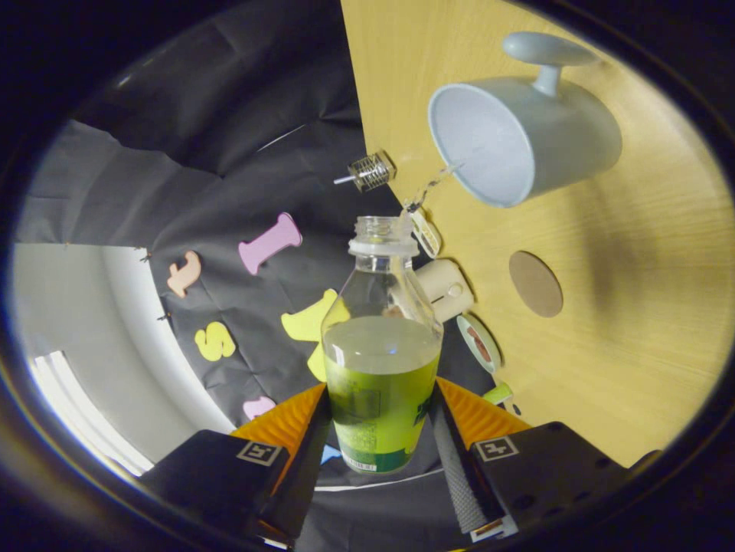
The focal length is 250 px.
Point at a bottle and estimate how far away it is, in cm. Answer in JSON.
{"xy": [379, 328], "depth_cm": 10.4}
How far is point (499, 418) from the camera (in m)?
0.085
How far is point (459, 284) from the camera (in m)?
0.480
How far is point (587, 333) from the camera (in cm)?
18.2
